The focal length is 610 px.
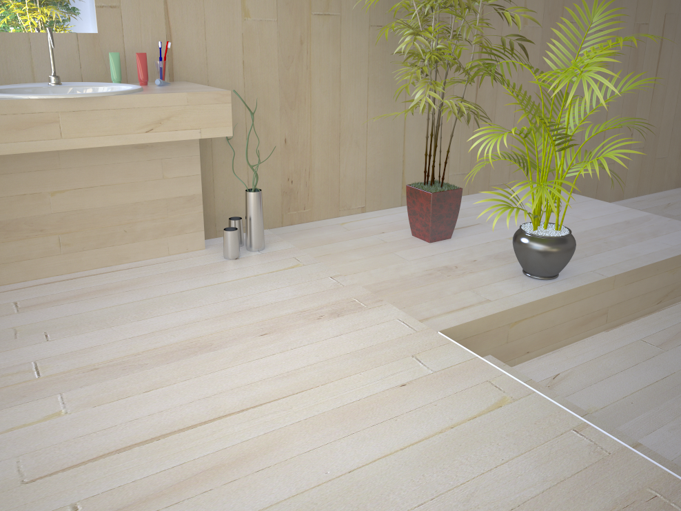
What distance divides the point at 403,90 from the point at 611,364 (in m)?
1.82

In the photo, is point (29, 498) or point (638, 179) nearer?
point (29, 498)

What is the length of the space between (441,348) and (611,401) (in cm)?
70

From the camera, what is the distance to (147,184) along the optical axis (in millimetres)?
2672

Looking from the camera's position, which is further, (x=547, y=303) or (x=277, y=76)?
(x=277, y=76)

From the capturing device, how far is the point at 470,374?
6.19 feet

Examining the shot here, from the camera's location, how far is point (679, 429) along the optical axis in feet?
6.82

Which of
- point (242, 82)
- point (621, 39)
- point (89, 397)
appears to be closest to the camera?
point (89, 397)

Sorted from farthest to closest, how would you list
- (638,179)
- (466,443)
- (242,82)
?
(638,179)
(242,82)
(466,443)

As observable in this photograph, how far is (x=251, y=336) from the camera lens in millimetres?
2104

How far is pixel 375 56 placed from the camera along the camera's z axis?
325cm

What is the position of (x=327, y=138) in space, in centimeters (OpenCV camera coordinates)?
(-7, -63, 325)

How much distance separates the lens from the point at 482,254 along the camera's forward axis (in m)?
2.88

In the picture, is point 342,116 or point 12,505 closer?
point 12,505

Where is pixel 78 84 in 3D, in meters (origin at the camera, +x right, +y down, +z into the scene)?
(-1.04, -0.68, 2.39)

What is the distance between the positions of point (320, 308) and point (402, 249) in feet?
2.50

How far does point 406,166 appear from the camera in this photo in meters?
3.60

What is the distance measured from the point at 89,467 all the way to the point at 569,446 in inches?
46.3

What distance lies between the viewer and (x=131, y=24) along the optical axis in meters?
2.56

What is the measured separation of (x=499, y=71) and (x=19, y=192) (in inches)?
110

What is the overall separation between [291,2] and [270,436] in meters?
2.14

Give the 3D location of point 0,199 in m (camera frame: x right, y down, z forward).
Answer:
(-1.33, -0.22, 2.38)

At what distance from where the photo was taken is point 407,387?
5.95ft
